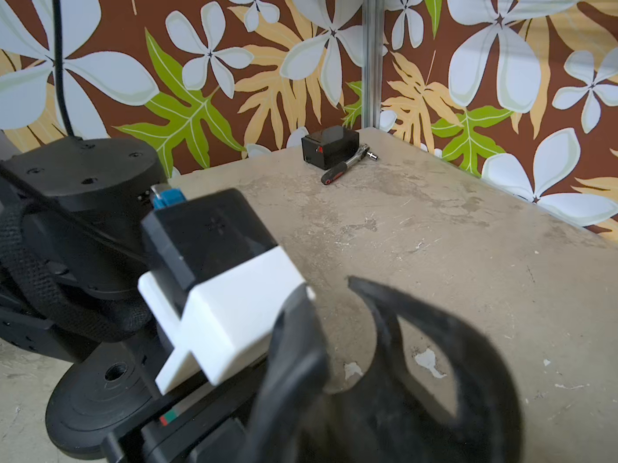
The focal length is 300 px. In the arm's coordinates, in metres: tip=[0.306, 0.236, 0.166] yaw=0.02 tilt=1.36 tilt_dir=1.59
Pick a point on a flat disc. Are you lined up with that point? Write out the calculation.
Flat disc: pixel (97, 412)
Spot straight below the gripper: below the image
Gap right in the image: about -0.207 m
Gap up in the image: about 0.071 m
Image right, in the arm's axes = (cos(yaw), sin(yaw)) = (cos(0.02), sin(0.02)) = (1.000, 0.020)
Image up, in the arm's axes = (-sin(yaw), cos(yaw)) = (-0.020, 1.000)
Move = gap right * image right + gap up * image up = -0.207 * (1.000, 0.020) + 0.071 * (-0.020, 1.000) = (-0.208, 0.067) m
Target = tip + move = (0.306, 0.236) + (-0.208, 0.067) = (0.098, 0.303) m
Distance to move = sqrt((-0.208)^2 + 0.067^2) = 0.219 m
Lined up (within 0.02 m)? 0.219 >= 0.02, so no
